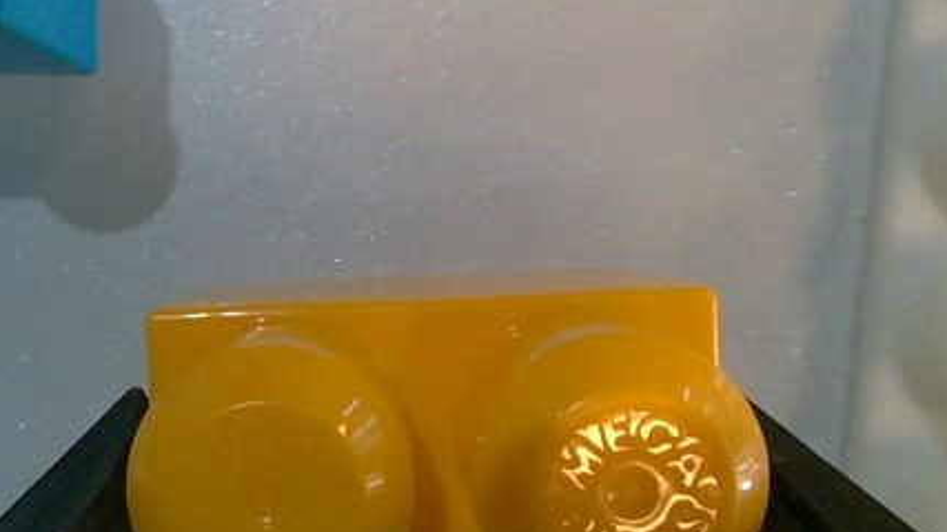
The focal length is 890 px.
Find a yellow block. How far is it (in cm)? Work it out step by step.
Location: (546, 433)
Edge pixels: (131, 460), (765, 444)
Apparent size = sqrt((765 - 131)**2 + (460 - 444)**2) = 634 px
Actual size ~ 5.7 cm
Depth = focal length * actual size / apparent size = 890 * 5.7 / 634 = 8.0 cm
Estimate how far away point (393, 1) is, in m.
0.157
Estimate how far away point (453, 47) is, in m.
0.156
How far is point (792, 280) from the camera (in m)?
0.153
